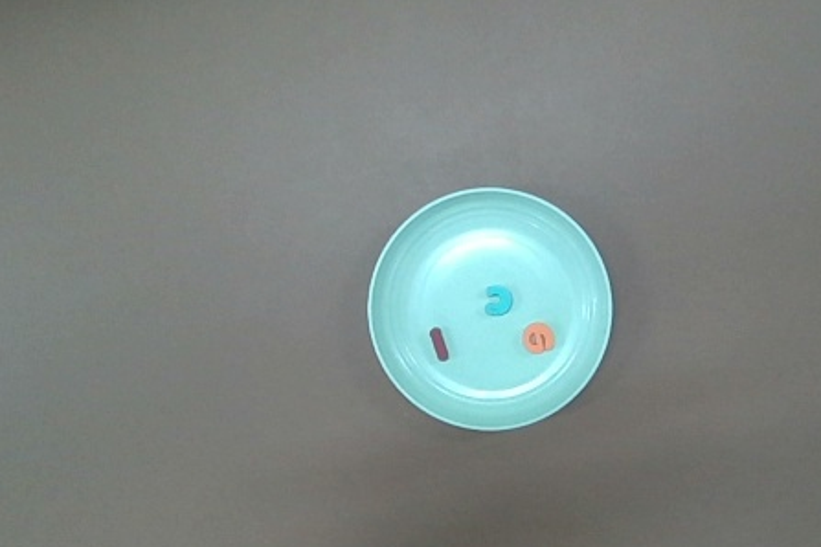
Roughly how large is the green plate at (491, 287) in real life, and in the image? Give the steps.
Real size ≈ 19.7 cm
Edge pixels: (436, 417), (544, 200)
Apparent size = sqrt((544 - 436)^2 + (417 - 200)^2) = 242 px
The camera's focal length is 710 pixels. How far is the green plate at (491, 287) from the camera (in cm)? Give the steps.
Distance from the camera = focal length * real size / apparent size = 710 * 19.7 / 242 = 57.8 cm
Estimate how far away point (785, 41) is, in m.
0.574
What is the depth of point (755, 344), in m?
0.605
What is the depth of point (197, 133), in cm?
58.1
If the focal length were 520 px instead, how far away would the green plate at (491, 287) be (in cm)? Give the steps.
Distance from the camera = focal length * real size / apparent size = 520 * 19.7 / 242 = 42.3 cm
